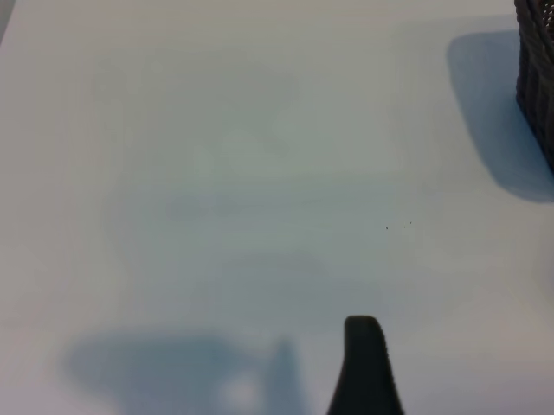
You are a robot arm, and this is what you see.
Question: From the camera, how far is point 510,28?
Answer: 46.5 cm.

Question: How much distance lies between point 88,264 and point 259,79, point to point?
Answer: 22.7 cm.

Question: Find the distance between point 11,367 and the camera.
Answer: 29.4 cm.

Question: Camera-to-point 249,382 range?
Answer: 28.7 cm.

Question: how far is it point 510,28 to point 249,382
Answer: 42.8 cm.

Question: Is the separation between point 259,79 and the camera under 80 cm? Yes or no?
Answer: Yes.

